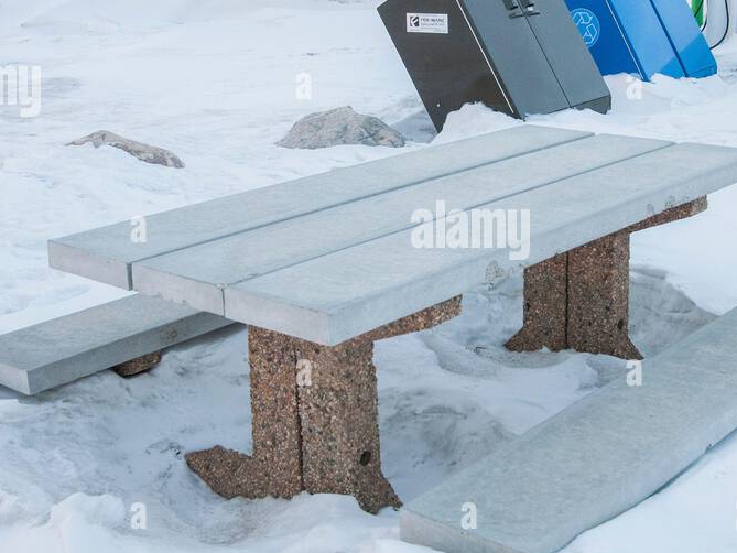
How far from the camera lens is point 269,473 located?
3221mm

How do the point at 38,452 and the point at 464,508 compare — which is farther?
the point at 38,452

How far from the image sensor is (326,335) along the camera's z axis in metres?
2.44

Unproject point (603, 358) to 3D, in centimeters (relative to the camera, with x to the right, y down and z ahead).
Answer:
(81, 28, 411)

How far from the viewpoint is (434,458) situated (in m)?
3.56

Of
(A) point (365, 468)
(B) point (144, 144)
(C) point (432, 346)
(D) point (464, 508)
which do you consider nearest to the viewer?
(D) point (464, 508)

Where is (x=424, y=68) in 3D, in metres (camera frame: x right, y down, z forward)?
(0.38, -1.39, 8.03)

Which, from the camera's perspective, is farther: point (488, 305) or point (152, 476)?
point (488, 305)

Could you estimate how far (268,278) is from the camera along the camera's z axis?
2.70 m

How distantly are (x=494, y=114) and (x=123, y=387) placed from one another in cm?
446

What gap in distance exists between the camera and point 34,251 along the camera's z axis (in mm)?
5136

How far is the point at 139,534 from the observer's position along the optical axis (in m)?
2.95

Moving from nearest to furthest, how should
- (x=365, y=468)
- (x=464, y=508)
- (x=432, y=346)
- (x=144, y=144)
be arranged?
(x=464, y=508)
(x=365, y=468)
(x=432, y=346)
(x=144, y=144)

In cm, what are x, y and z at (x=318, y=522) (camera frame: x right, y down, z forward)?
(-12, 60, 295)

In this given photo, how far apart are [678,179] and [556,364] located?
33.5 inches

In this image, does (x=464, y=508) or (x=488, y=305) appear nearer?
(x=464, y=508)

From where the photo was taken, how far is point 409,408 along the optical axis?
3794mm

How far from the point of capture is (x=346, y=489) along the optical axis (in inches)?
122

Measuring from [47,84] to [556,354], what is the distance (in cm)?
743

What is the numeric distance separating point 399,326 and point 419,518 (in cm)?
59

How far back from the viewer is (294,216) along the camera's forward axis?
129 inches

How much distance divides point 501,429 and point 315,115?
4.15 meters

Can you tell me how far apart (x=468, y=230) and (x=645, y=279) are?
1.82m
